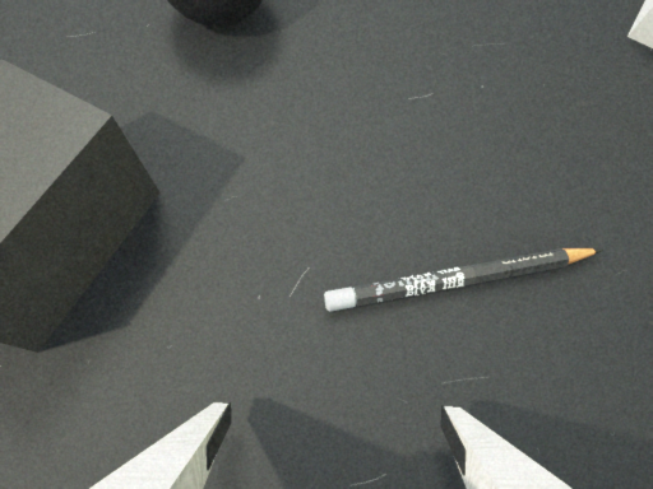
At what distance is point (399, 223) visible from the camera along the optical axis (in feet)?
0.678

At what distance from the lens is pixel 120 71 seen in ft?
0.751

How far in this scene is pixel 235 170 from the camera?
212 millimetres

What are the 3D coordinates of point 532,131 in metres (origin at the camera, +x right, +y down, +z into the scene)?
(0.102, -0.056, 0.228)

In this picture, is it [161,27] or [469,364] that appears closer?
[469,364]

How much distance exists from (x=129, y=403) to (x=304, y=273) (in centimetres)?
8.4

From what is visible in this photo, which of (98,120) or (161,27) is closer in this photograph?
(98,120)

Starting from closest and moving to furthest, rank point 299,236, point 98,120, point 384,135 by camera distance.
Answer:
1. point 98,120
2. point 299,236
3. point 384,135

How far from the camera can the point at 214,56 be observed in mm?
235

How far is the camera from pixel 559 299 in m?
0.197

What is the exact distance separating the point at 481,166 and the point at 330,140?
0.073 m

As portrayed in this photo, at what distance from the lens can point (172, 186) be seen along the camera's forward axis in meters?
0.208

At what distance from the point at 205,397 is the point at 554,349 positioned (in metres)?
0.142

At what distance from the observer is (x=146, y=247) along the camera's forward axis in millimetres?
197

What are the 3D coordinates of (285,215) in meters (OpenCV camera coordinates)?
(-0.019, -0.013, 0.205)

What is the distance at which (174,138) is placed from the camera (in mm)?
217
